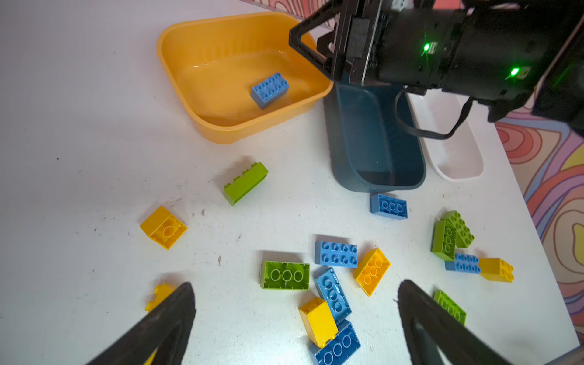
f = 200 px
Prompt: Hooking the blue lego at pixel (388, 207) and towing it rightward across the picture would take it which way, away from the centre or toward the centre?
Response: away from the centre

Prompt: If a robot asked for the item further right, in the camera's view, chose wrongly, which did it take, the blue lego at pixel (388, 207) or the blue brick at pixel (272, 88)?
Response: the blue brick

